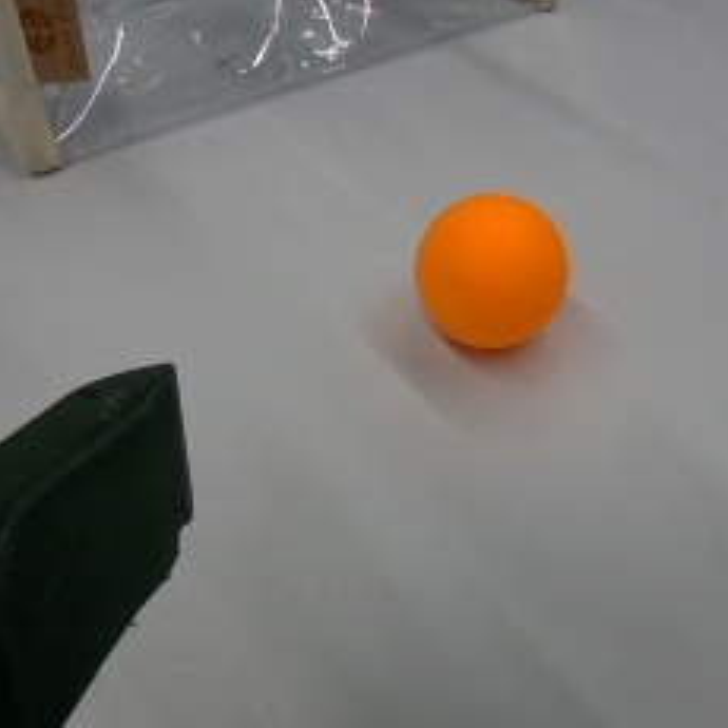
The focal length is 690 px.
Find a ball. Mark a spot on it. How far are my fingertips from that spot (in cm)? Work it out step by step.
Where the fingertips would meet: pixel (515, 387), depth ~ 11.2 cm
Ball: pixel (495, 267), depth ~ 16.4 cm
Ahead = object depth - fingertip depth = 16.4 - 11.2 = 5.2 cm
Right of the fingertips ~ -0.1 cm
Down from the fingertips ~ -2.6 cm
Total distance = sqrt(ahead**2 + right**2 + down**2) = sqrt(5.2**2 + (-0.1)**2 + (-2.6)**2) = 5.8 cm
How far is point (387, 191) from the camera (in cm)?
23.6
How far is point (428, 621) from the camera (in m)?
0.142
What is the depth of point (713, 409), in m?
0.182
